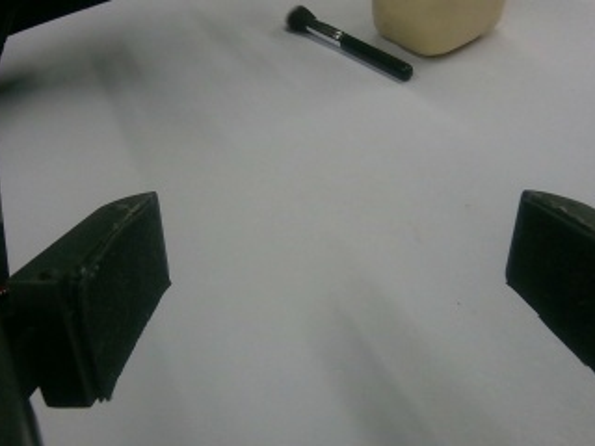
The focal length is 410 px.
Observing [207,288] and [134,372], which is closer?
[134,372]

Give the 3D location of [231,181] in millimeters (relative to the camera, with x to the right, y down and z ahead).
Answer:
(-42, -27, 262)

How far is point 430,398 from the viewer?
0.522 ft

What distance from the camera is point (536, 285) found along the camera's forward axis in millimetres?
89

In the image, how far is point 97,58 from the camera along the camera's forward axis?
0.41 metres

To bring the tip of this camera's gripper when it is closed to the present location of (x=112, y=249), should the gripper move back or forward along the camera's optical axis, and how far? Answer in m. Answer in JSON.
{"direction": "back", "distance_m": 0.037}

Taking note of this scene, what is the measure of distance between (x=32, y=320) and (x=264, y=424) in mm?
122

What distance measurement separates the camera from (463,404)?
0.510 ft

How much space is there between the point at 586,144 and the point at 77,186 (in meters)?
0.33

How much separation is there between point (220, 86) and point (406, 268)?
228 millimetres

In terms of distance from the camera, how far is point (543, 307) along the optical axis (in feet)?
0.29

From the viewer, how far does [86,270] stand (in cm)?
6.7

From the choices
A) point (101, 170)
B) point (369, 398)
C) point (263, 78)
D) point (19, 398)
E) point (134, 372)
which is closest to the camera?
point (19, 398)

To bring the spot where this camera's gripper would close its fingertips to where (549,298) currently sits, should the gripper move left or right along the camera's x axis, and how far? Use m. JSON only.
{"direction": "right", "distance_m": 0.043}

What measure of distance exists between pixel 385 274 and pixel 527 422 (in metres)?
0.08

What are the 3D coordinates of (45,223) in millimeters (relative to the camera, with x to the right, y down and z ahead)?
(-164, 1, 266)

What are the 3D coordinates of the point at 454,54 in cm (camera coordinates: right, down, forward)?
(12.4, -13.3, 31.4)

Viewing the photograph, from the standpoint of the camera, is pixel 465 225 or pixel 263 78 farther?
pixel 263 78

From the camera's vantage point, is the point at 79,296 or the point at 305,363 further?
the point at 305,363

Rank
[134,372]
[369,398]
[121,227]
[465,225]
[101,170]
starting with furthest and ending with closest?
[101,170] > [465,225] > [134,372] > [369,398] > [121,227]

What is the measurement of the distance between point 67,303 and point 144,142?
0.868 ft

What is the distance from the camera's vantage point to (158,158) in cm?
29.0

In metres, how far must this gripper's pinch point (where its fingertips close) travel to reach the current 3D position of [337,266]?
0.10

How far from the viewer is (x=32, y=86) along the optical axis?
393mm

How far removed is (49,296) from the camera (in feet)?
0.21

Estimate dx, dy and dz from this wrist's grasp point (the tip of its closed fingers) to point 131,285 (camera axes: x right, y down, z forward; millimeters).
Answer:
(-45, 6, -31)
